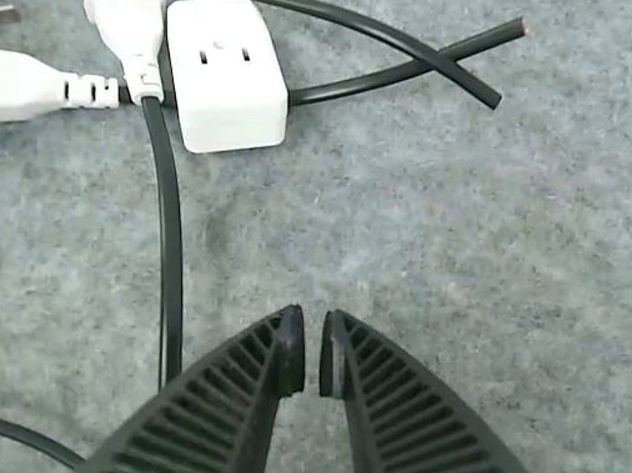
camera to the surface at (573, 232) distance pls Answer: 0.185 meters
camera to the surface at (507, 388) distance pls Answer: 0.164 meters
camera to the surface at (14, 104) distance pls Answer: 0.164 meters
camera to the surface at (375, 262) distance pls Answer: 0.173 meters
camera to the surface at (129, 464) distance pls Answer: 0.084 meters
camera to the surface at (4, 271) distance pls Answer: 0.159 meters
